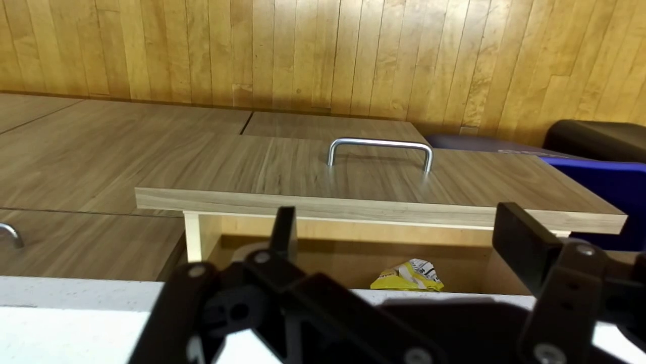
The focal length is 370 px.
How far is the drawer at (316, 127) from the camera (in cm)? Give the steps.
Physical size ≈ 42.8 cm
Opposite edges: (248, 123), (421, 135)
Size in the image = √((421 - 248)² + (135 - 123)²) = 173 px
Distance = focal length · physical size / size in the image = 370 · 42.8 / 173 = 91.5 cm
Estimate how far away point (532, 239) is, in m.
0.13
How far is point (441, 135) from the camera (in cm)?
109.8
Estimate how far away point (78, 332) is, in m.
0.30
